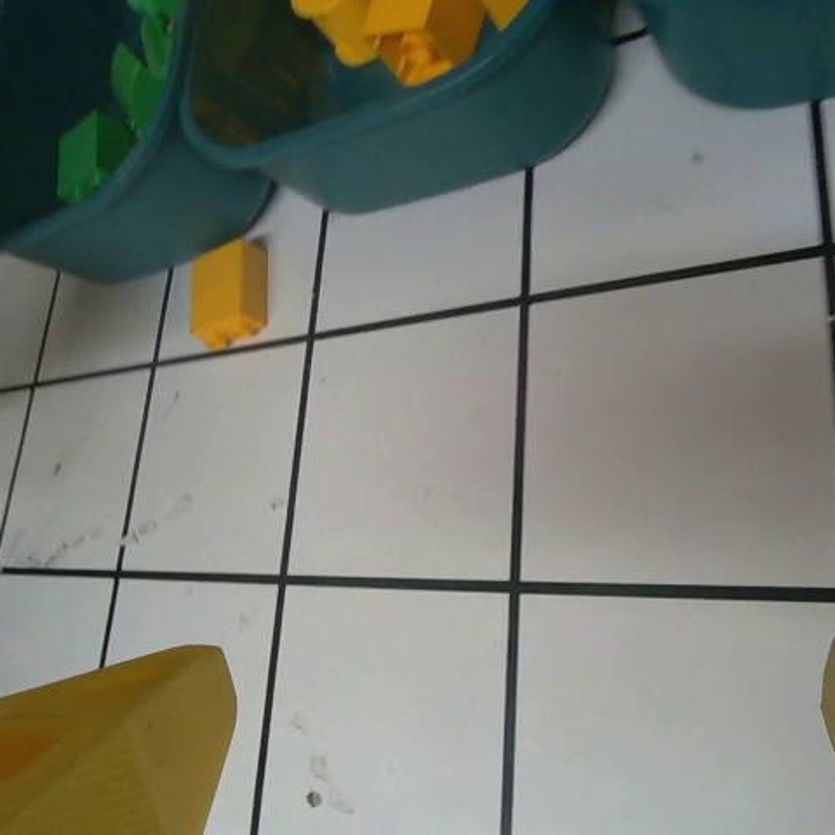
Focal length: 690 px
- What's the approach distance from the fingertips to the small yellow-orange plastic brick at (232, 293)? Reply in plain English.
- Roughly 0.222 m ahead of the tips.
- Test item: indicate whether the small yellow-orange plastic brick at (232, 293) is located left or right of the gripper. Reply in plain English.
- My answer: left.
